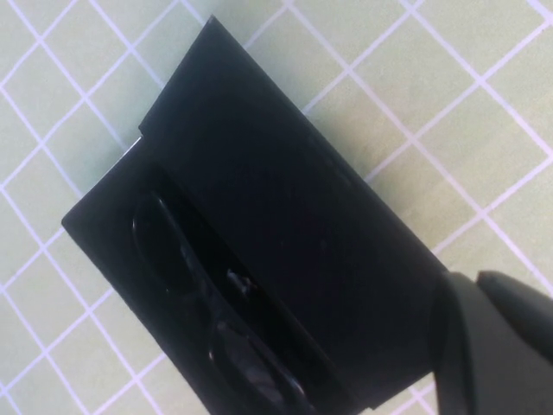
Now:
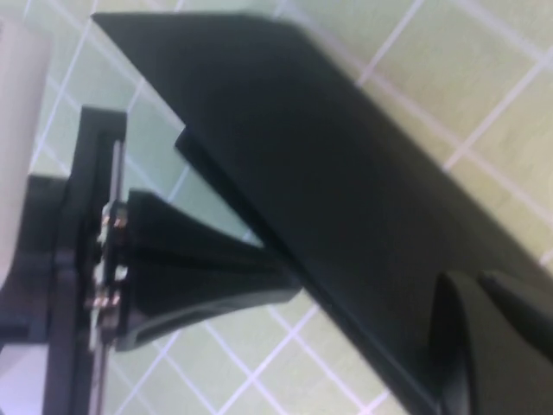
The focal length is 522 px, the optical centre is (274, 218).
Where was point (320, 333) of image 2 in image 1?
[163, 378]
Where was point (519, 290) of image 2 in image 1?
on the gripper
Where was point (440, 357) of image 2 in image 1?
on the gripper
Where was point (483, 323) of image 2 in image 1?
on the gripper
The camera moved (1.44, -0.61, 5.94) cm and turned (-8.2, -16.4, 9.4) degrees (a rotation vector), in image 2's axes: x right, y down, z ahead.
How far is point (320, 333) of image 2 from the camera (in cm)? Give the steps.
In image 1: (163, 378)
Lens distortion: small
With the camera's turn undone = (163, 378) rotated by (8.2, 16.4, -9.4) degrees = (335, 301)
Shift in y = 301 - 333 = -32 px
Pixels from centre = 301 - 218 = 83 px
Depth = (focal length · move down - pixels from centre · move ahead) / shift = (522 · (-0.61) - 83 · 5.94) / (-32) = (-318.42 - 493.02) / (-32) = -811.44 / (-32) = 25.4 cm
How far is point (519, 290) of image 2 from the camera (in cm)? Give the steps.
In image 1: it moves with the camera, so can't triangulate
Depth ≈ 10.6 cm
